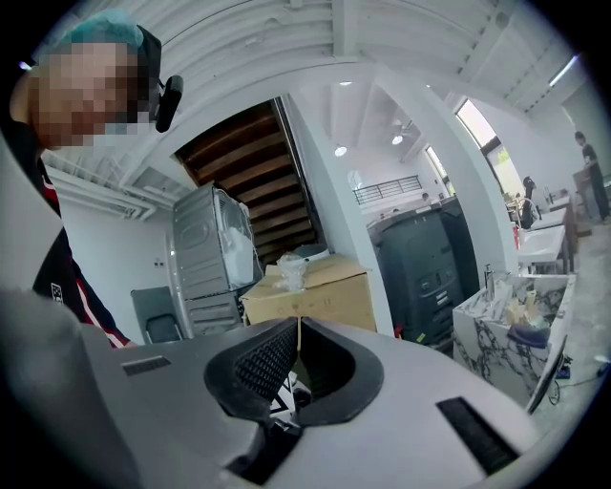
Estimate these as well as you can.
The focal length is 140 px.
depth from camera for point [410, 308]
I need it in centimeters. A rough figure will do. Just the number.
76
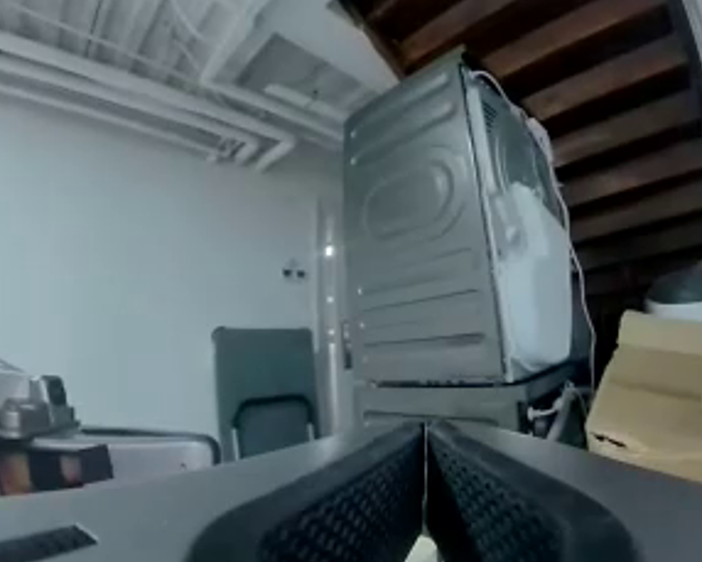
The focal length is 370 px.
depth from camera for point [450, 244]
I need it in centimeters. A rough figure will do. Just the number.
83
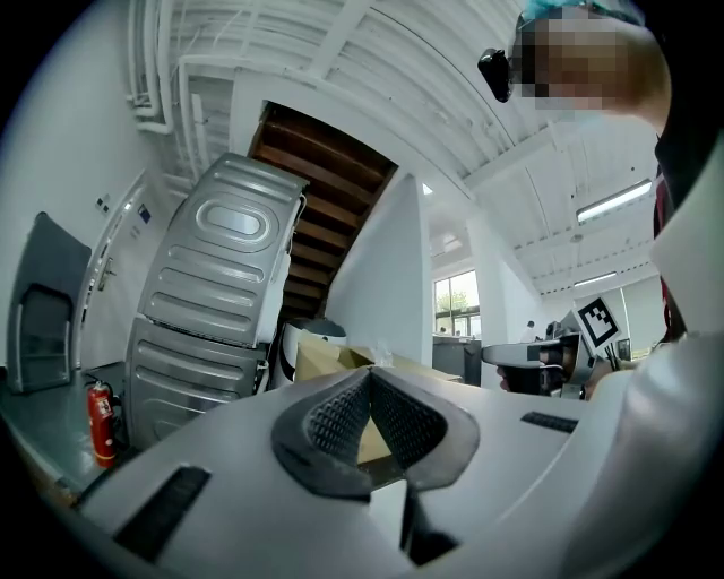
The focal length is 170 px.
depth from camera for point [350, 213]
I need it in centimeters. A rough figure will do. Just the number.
174
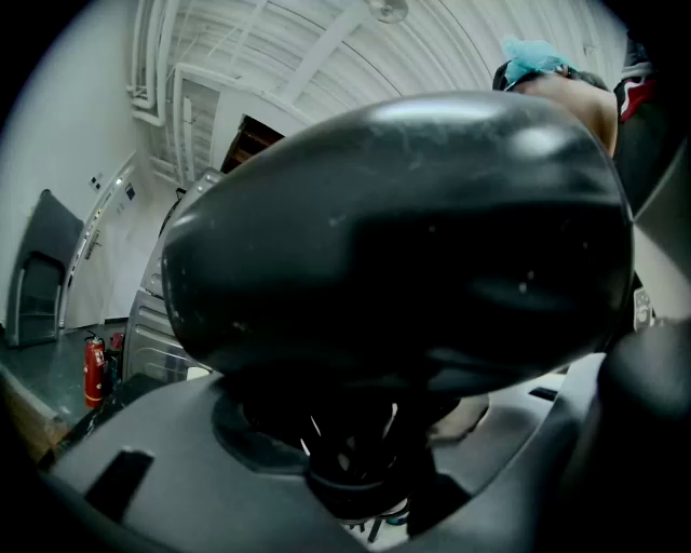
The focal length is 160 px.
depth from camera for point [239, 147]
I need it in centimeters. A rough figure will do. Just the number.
122
